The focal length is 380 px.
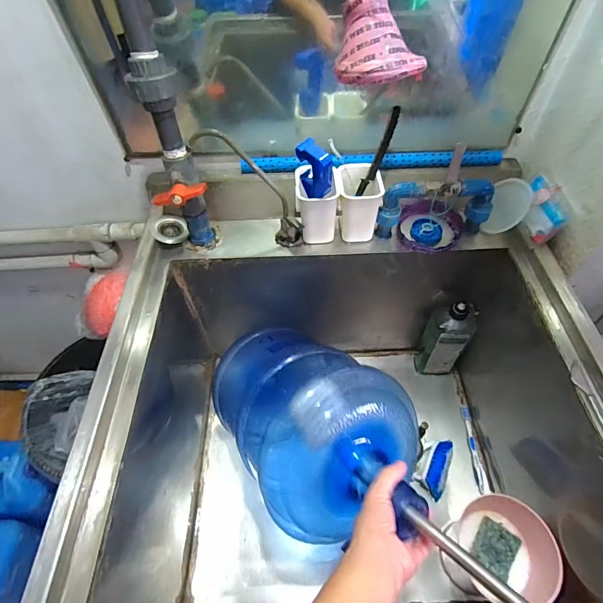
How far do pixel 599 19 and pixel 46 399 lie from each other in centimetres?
125.2

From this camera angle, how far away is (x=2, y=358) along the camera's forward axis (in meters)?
1.267

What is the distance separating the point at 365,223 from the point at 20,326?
1.114 meters

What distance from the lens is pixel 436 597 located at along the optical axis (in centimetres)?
71.1

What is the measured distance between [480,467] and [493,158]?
0.633 meters

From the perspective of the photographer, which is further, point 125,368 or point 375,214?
point 375,214

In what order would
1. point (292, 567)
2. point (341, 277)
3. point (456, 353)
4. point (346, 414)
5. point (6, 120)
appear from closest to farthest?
1. point (346, 414)
2. point (6, 120)
3. point (292, 567)
4. point (456, 353)
5. point (341, 277)

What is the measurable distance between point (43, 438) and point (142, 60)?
81.4 centimetres

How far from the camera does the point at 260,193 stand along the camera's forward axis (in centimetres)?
72.6

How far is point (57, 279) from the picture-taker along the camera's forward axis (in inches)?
39.76

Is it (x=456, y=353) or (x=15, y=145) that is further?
(x=456, y=353)

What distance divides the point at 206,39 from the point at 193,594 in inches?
52.29

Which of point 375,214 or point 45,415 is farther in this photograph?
point 45,415

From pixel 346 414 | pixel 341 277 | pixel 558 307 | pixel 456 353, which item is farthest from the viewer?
pixel 341 277

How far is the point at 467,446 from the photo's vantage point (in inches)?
33.44

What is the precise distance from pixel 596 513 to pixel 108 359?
0.834 m

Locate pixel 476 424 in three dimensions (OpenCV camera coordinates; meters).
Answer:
(0.399, 0.275, 0.874)

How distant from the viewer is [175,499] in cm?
82.5

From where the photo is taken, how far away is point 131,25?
0.471m

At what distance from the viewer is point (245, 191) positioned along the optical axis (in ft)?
2.379

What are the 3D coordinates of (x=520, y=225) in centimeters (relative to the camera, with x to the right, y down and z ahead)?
(39.4, -13.8, 67.3)

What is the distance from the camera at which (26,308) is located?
1122 millimetres

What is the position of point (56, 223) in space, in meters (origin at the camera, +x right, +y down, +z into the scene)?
(-0.520, -0.167, 0.823)
